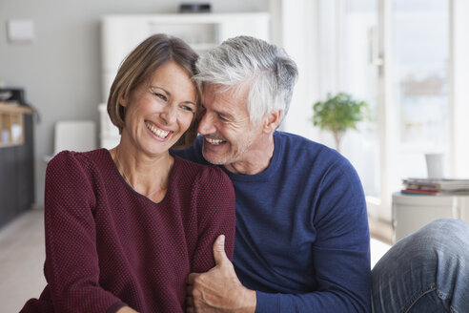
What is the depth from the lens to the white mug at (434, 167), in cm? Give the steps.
Edges: (434, 153), (434, 179)
Physical size across the view ≈ 13.9 cm
Apparent size = 179 - 153 = 26 px
Focal length ≈ 540 px
Depth = focal length · physical size / apparent size = 540 · 13.9 / 26 = 288.7 cm
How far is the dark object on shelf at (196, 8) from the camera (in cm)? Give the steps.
Edges: (178, 8), (211, 7)
Physical size across the view ≈ 41.6 cm
Apparent size = √((211 - 178)² + (8 - 7)²) = 33 px
Depth = focal length · physical size / apparent size = 540 · 41.6 / 33 = 680.7 cm
